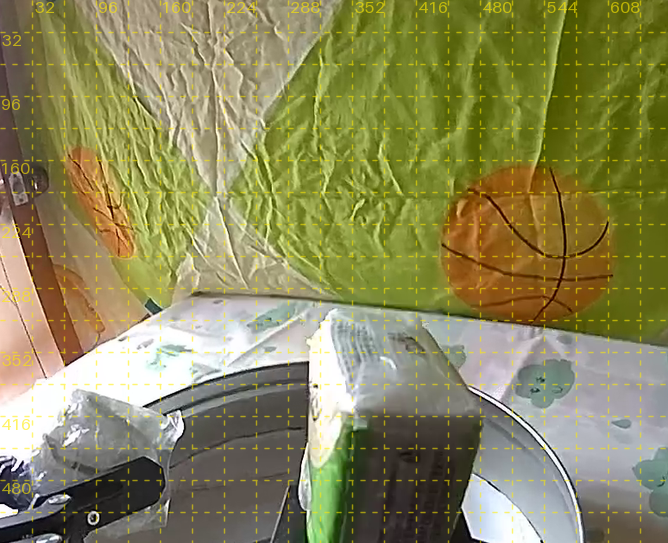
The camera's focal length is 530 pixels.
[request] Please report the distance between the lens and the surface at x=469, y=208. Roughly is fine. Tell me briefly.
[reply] It's roughly 41cm from the lens.
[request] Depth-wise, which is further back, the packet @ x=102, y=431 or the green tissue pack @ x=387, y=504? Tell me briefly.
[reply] The packet is farther.
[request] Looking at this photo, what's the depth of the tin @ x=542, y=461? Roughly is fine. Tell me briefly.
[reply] It's roughly 21cm from the lens.
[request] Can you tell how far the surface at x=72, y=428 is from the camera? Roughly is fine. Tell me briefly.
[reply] It's 18cm away.
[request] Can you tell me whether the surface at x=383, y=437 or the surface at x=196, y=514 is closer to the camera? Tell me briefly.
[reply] That's the surface at x=383, y=437.
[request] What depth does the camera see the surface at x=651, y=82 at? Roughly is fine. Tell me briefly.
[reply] Roughly 29cm from the viewpoint.
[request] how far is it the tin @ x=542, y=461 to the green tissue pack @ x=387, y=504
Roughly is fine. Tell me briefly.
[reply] It's about 16cm.
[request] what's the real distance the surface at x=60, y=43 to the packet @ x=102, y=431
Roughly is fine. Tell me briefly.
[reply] The distance is about 64cm.
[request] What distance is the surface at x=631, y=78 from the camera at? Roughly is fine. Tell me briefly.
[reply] I'd say 30cm.
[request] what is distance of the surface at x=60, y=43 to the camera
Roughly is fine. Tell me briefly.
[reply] I'd say 61cm.
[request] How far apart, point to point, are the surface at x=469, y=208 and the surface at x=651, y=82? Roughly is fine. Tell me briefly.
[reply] ~18cm
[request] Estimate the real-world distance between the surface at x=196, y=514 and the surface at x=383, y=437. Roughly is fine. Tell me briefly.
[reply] Around 26cm, point to point.
